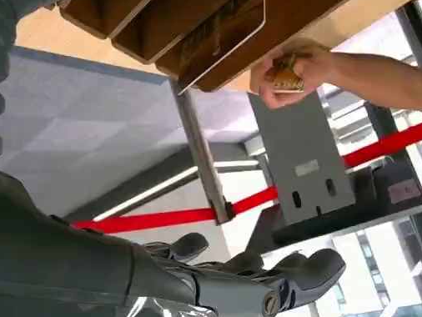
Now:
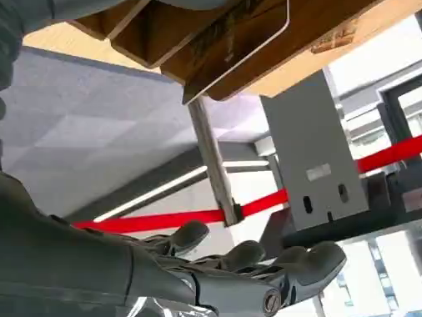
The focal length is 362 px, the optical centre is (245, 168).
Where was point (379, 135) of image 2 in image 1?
[366, 133]
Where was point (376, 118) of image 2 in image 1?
[363, 116]
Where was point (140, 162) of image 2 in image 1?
[131, 164]
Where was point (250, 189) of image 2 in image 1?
[241, 189]
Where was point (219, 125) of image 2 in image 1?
[209, 126]
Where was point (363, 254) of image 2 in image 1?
[355, 252]
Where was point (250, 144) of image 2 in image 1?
[240, 144]
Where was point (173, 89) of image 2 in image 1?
[163, 90]
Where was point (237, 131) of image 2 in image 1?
[226, 131]
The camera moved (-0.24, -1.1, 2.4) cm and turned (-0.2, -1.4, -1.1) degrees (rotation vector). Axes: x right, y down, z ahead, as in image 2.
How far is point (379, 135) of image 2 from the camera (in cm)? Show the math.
Match in image 1: (366, 133)
Lens distortion: small
Without the rotation = (366, 133) rotated by (0.2, 1.4, 1.1) degrees = (377, 134)
Disparity in x = 377 - 379 = -2 px, too small to triangulate
Depth ≈ 356.7 cm
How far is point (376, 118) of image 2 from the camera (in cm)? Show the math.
Match in image 1: (363, 116)
Lens distortion: small
Without the rotation = (363, 116) rotated by (0.2, 1.4, 1.1) degrees = (374, 117)
Disparity in x = 374 - 376 = -2 px, too small to triangulate
Depth ≈ 356.1 cm
